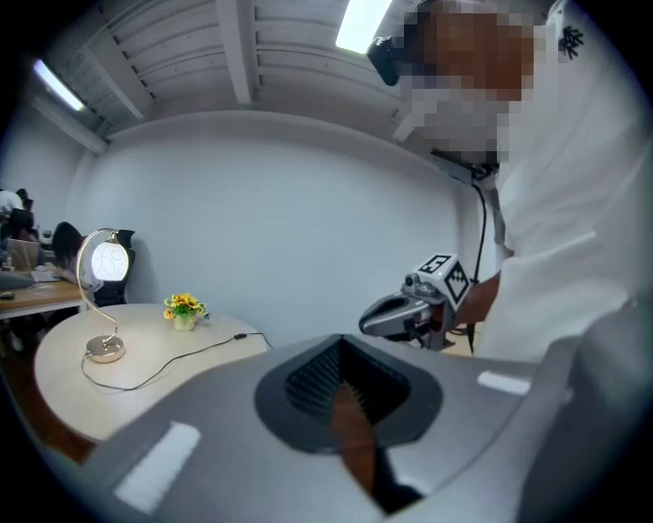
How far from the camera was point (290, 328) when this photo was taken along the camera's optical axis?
1.235 m

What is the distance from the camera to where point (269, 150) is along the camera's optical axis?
3.977 feet

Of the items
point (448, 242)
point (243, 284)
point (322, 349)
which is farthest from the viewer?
point (448, 242)

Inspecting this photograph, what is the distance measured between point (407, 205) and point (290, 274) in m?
1.356

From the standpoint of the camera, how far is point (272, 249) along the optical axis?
4.011ft

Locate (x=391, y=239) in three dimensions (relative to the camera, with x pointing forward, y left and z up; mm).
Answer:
(1422, -612, 191)

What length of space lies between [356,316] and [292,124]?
6.545ft

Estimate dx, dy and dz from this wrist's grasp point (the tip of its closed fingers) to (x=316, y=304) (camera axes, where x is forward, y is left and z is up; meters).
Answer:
(1.171, 0.104, -0.337)

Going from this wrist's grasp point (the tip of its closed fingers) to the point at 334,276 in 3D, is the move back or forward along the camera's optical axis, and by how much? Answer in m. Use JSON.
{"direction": "forward", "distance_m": 1.203}

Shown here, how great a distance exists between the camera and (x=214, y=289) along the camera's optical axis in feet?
3.701

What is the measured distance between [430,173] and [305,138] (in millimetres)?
1513

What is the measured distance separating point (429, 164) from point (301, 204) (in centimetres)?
169.2

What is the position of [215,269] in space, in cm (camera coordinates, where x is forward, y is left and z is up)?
(113.2, 94.8, -8.4)

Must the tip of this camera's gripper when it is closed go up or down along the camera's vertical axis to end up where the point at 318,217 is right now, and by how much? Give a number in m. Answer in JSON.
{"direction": "up", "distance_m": 0.417}

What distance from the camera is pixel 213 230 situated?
113.0cm

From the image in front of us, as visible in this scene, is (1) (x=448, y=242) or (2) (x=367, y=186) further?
(1) (x=448, y=242)

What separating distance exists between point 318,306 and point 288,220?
0.782 meters

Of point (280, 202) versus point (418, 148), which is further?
point (418, 148)

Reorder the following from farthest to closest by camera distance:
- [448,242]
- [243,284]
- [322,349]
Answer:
[448,242] > [243,284] > [322,349]

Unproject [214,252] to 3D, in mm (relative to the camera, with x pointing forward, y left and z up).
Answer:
(1132, 958, 54)

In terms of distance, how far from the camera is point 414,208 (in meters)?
1.486

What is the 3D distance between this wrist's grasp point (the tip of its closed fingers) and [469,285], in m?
0.263

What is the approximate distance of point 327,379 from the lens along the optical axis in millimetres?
82

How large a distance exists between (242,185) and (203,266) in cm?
77.8

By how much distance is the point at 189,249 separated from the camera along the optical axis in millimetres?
1089

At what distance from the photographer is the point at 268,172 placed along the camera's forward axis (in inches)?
47.83

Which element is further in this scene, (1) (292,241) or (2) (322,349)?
(1) (292,241)
